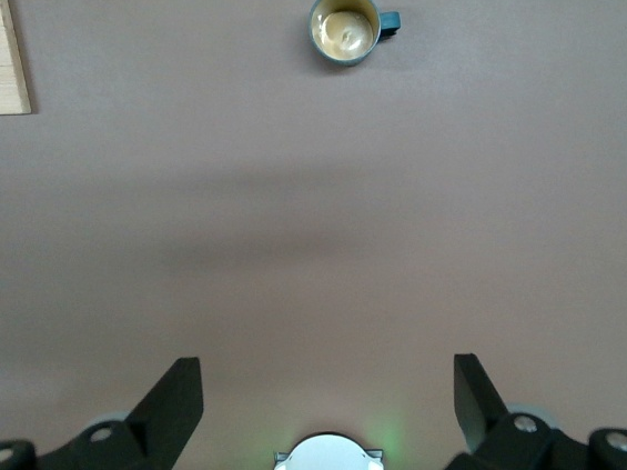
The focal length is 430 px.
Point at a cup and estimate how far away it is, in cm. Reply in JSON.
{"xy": [346, 25], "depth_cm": 57.7}
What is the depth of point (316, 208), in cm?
63.7
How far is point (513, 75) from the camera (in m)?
0.594
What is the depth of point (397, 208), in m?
0.636
